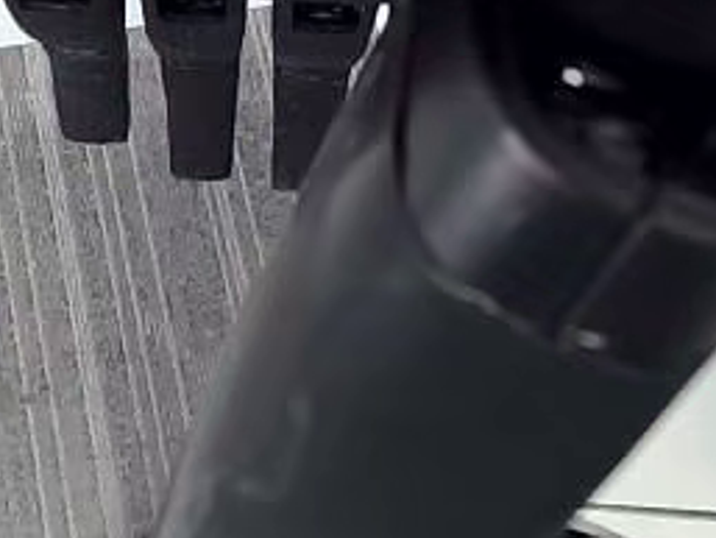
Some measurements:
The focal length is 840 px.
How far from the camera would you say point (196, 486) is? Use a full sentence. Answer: The distance between the camera and point (196, 486) comes out to 77 mm.
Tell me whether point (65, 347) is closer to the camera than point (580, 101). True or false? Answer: False
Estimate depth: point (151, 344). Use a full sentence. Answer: Point (151, 344) has a depth from the camera of 676 mm.
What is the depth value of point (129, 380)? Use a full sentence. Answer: From where the picture was taken, point (129, 380) is about 670 mm away.
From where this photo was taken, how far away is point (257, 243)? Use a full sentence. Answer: Judging by eye, point (257, 243) is 698 mm from the camera.
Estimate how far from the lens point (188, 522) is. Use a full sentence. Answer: Point (188, 522) has a depth from the camera of 78 mm.
